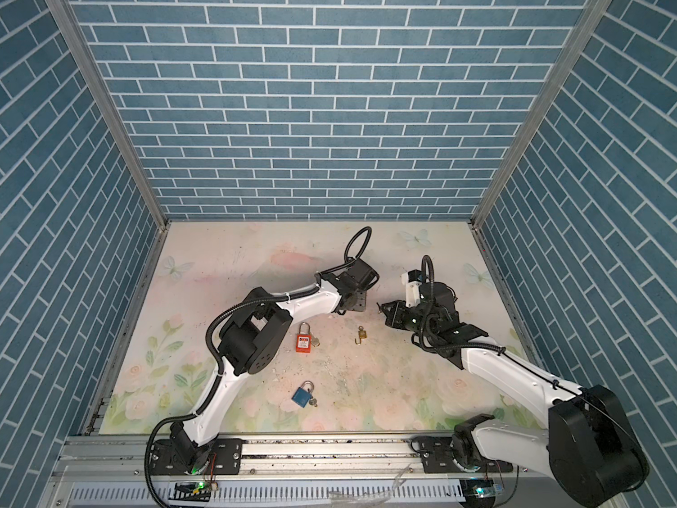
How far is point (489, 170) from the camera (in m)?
1.115
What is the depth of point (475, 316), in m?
0.993
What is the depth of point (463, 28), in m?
0.792
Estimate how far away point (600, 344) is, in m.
0.755
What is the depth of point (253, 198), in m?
1.193
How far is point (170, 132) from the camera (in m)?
0.992
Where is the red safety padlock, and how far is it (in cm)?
(304, 340), 91.7 cm
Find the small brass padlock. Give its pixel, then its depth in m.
(362, 333), 0.942 m
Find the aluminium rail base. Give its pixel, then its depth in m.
(91, 475), 0.732 m
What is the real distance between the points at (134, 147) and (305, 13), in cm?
63.8
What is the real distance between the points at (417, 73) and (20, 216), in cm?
96.4
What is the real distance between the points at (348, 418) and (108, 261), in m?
0.779
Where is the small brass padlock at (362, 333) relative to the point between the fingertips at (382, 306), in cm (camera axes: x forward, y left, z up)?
6.0, 4.4, -8.8
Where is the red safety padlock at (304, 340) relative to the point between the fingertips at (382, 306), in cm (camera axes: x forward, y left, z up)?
3.5, 21.0, -10.1
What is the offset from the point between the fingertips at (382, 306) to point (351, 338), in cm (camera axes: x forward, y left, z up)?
5.9, 7.6, -10.1
